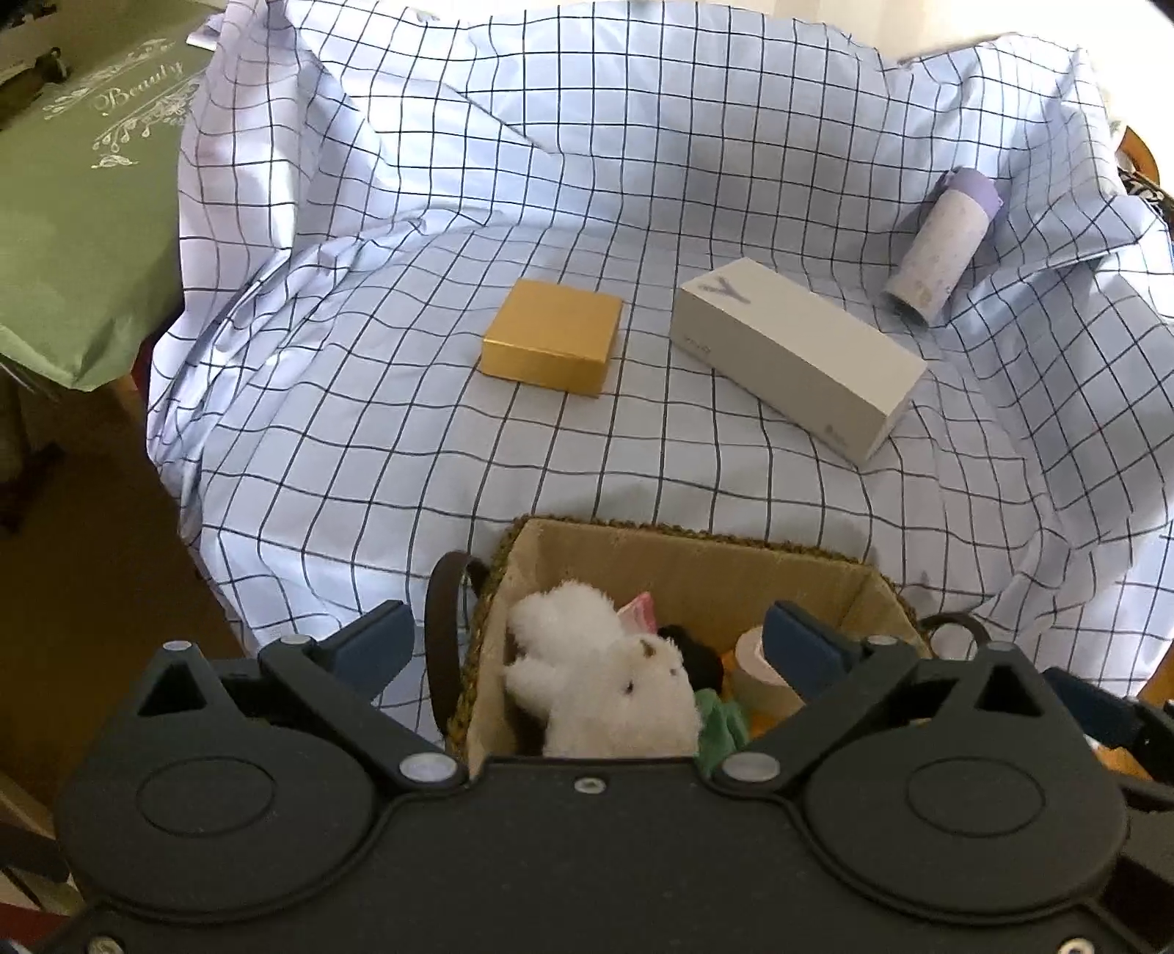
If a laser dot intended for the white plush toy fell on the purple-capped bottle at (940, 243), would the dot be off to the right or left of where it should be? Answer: Right
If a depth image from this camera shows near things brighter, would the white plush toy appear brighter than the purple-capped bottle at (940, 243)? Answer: Yes
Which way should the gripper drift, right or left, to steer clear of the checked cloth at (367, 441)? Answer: Right
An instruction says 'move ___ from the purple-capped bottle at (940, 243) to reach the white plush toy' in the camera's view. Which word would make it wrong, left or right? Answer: Right
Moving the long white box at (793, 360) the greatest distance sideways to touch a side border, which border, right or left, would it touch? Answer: Left
